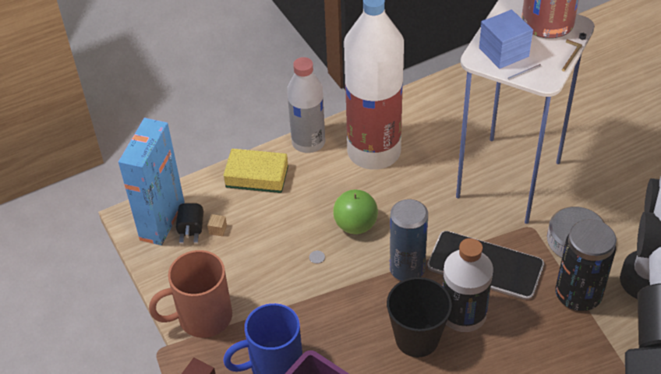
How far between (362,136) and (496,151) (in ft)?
0.76

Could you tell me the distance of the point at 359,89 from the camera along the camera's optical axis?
157.6 cm

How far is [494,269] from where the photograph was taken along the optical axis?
1.55 meters

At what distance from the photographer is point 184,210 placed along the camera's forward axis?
161.6 cm

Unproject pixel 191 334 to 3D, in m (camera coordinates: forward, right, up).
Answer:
(1.504, -0.198, -0.210)

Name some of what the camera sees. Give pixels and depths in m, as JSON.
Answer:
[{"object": "cube", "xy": [217, 225], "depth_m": 1.608}, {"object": "jar", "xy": [585, 265], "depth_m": 1.426}]

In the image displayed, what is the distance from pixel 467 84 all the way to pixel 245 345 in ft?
1.55

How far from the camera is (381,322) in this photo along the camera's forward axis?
59.47 inches

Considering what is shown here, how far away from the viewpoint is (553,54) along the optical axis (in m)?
1.44

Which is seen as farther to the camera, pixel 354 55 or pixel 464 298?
pixel 354 55

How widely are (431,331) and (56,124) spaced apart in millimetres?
1371

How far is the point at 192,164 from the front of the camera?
263.5 cm

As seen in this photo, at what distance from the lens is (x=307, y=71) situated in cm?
161.3

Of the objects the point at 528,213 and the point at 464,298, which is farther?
the point at 528,213

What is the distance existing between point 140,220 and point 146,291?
4.24 inches

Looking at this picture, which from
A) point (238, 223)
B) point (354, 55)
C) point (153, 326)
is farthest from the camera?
point (153, 326)

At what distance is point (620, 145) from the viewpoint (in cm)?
172.0

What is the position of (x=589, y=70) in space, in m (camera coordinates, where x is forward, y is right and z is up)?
(1.838, 0.451, 0.203)
